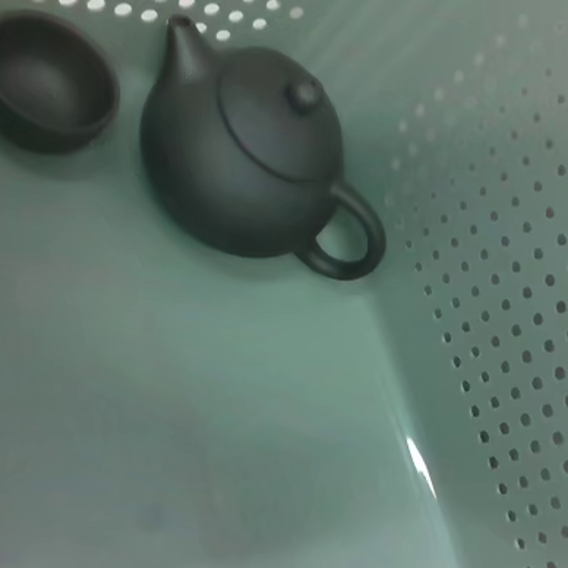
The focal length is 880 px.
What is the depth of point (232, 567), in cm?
29.8
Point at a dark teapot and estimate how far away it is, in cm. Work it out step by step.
Pixel: (239, 129)
Edges: (144, 111), (356, 192)
Apparent size = √((356 − 144)² + (192 − 111)²) = 227 px
True size ≈ 8.6 cm
Depth = focal length × true size / apparent size = 880 × 8.6 / 227 = 33.3 cm
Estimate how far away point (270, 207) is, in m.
0.321
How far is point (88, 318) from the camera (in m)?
0.303
